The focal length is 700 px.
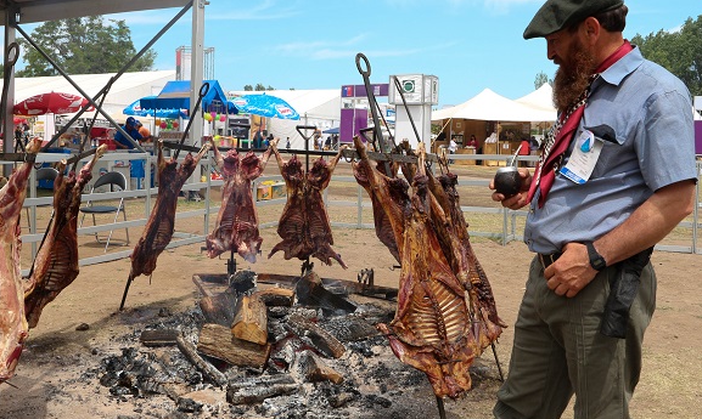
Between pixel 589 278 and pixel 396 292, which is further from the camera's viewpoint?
pixel 396 292

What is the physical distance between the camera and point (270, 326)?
5.62 metres

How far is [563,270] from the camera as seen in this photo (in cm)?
250

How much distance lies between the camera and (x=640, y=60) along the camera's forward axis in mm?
2537

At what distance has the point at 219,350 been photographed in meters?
4.98

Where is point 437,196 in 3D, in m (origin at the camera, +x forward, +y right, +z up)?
(4.83, 0.59, 0.09)

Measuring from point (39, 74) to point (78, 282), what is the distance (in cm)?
6257

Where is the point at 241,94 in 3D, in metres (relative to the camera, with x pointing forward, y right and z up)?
(29.39, -4.64, 4.89)

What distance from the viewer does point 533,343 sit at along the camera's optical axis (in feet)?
9.44

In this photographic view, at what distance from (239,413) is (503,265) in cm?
615

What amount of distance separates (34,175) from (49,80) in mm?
35655

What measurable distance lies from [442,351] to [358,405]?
3.02 feet

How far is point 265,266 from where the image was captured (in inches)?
357

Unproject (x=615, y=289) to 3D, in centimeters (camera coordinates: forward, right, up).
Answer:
(248, 92, -28)

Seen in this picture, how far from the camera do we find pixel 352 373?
5.05 meters

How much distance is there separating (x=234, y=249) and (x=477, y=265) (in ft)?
8.27

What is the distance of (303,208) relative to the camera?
6.62 m

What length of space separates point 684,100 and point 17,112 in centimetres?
1998

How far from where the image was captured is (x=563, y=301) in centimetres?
261

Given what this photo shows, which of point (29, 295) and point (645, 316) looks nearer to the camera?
point (645, 316)

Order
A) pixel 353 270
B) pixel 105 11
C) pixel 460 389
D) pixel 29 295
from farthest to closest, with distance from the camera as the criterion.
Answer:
1. pixel 105 11
2. pixel 353 270
3. pixel 29 295
4. pixel 460 389

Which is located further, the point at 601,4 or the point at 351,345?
the point at 351,345

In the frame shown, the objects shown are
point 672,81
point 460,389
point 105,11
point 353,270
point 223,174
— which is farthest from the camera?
point 105,11
